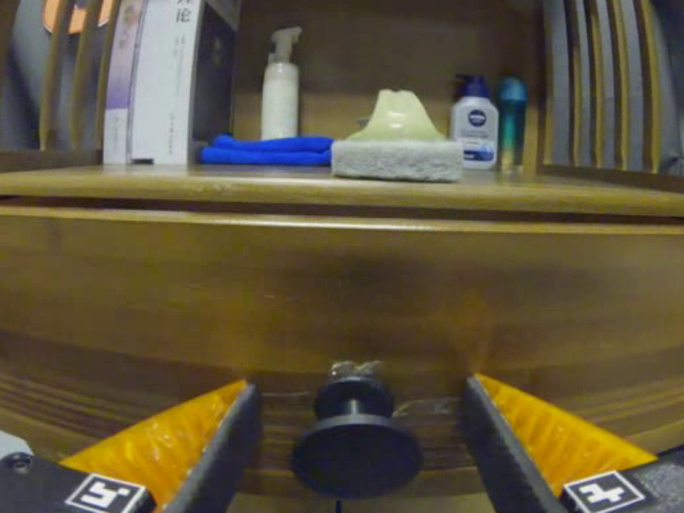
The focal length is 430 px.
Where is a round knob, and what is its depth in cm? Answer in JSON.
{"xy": [357, 448], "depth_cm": 10.5}
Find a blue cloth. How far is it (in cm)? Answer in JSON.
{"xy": [292, 152], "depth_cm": 40.3}
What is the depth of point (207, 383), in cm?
13.9
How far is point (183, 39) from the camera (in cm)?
35.9
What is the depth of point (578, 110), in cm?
43.9
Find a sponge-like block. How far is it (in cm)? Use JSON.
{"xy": [364, 158], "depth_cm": 21.5}
